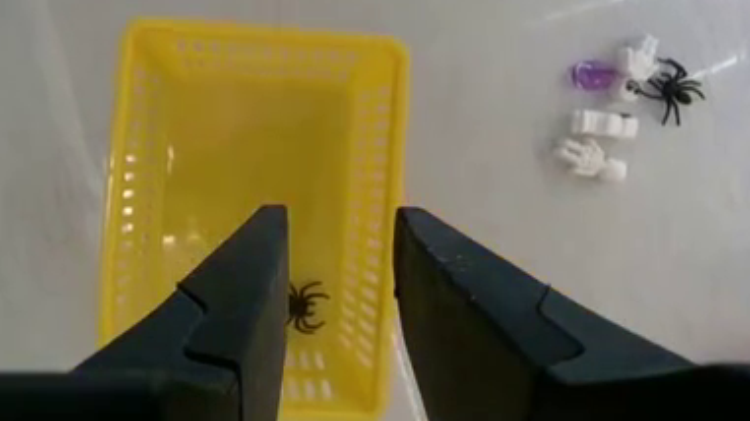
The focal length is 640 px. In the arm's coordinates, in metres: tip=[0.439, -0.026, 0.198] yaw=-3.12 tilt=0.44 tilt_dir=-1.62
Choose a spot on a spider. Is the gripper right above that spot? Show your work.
Spider: pixel (304, 305)
Spot straight below the gripper: (307, 205)
Offset right in the picture ≈ -0.002 m
Offset up in the picture ≈ -0.047 m
Picture right, in the arm's axes = (cos(yaw), sin(yaw)) = (cos(-3.12), sin(-3.12)) = (-1.000, -0.022)
Picture up, in the arm's axes = (-sin(yaw), cos(yaw)) = (0.022, -1.000)
Move = offset right × picture right + offset up × picture up = -0.002 × (-1.000, -0.022) + (-0.047) × (0.022, -1.000) = (0.001, 0.047) m
Goal = tip + move = (0.439, -0.026) + (0.001, 0.047) = (0.440, 0.021) m
Length of the move = √(0.001² + 0.047²) = 0.047 m
Lined up (within 0.02 m)? 0.047 ≥ 0.02, so no
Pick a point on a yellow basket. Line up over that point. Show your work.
Yellow basket: pixel (363, 178)
Spot straight below the gripper: (307, 205)
Offset right in the picture ≈ 0.023 m
Offset up in the picture ≈ 0.013 m
Picture right, in the arm's axes = (cos(yaw), sin(yaw)) = (cos(-3.12), sin(-3.12)) = (-1.000, -0.022)
Picture up, in the arm's axes = (-sin(yaw), cos(yaw)) = (0.022, -1.000)
Move = offset right × picture right + offset up × picture up = 0.023 × (-1.000, -0.022) + 0.013 × (0.022, -1.000) = (-0.023, -0.014) m
Goal = tip + move = (0.439, -0.026) + (-0.023, -0.014) = (0.416, -0.040) m
Length of the move = √((-0.023)² + (-0.014)²) = 0.027 m
Already lined up (within 0.02 m)? 0.027 ≥ 0.02, so no
